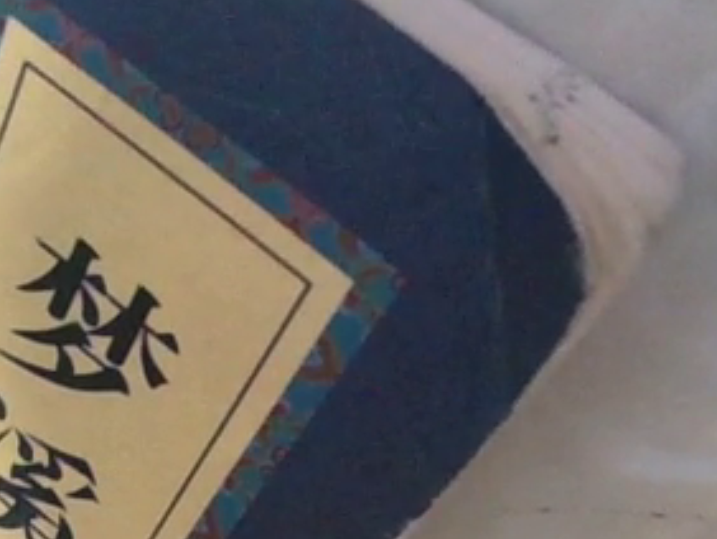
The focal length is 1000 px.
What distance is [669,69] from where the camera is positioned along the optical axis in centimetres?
6.5

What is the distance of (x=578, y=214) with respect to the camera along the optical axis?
65 mm

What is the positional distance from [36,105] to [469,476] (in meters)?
0.04

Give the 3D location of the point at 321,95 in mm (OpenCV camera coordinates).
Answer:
(-2, -11, 66)

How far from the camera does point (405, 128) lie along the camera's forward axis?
0.07 metres

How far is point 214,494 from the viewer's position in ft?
0.26

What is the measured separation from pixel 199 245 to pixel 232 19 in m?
0.02

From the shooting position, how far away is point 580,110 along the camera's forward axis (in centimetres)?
6.5

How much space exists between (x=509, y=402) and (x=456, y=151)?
0.02 m

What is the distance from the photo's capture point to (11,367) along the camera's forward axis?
84mm

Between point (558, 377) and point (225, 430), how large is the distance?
2.6 cm

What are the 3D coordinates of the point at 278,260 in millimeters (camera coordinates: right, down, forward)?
(-6, -1, 71)

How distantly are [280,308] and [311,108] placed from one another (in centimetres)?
1.5

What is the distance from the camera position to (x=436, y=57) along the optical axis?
63 millimetres

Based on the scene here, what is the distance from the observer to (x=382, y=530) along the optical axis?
0.08 metres

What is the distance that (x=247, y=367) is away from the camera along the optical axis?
75 mm

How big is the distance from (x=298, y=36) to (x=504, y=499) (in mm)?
41

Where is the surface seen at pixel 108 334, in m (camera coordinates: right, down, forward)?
(-0.020, 0.005, 0.079)
